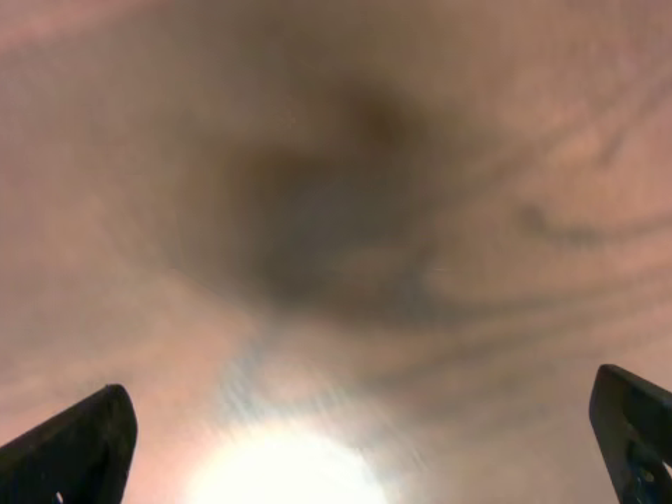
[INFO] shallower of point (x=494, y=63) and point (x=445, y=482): Point (x=445, y=482).
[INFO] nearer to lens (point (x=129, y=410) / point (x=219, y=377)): Point (x=129, y=410).
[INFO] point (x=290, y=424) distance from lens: 211 mm.
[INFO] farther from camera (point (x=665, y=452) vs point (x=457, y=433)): Point (x=457, y=433).
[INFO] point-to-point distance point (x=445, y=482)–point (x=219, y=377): 116 mm.
